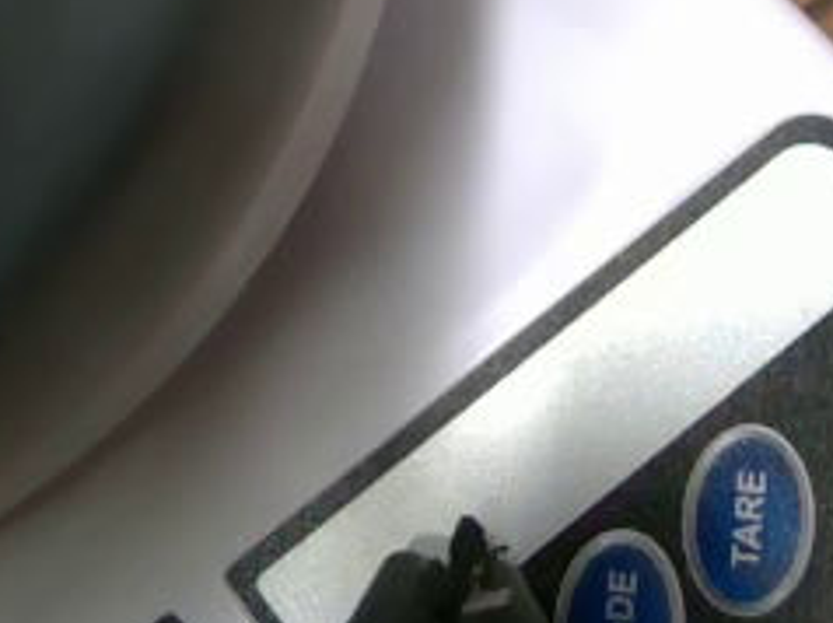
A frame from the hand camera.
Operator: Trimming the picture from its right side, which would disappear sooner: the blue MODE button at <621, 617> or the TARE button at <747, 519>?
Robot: The TARE button.
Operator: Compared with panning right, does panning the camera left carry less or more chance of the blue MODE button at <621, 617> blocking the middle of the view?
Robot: Less.
